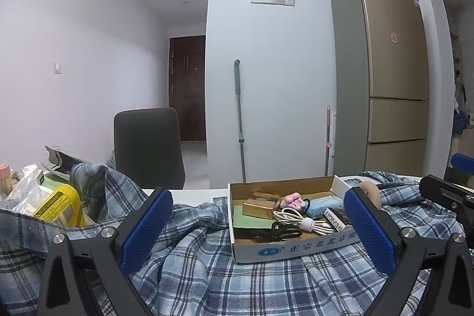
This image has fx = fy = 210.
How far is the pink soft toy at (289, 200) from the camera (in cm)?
39.1
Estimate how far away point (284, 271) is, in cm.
22.6
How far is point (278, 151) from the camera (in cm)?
150.3
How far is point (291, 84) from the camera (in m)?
1.44
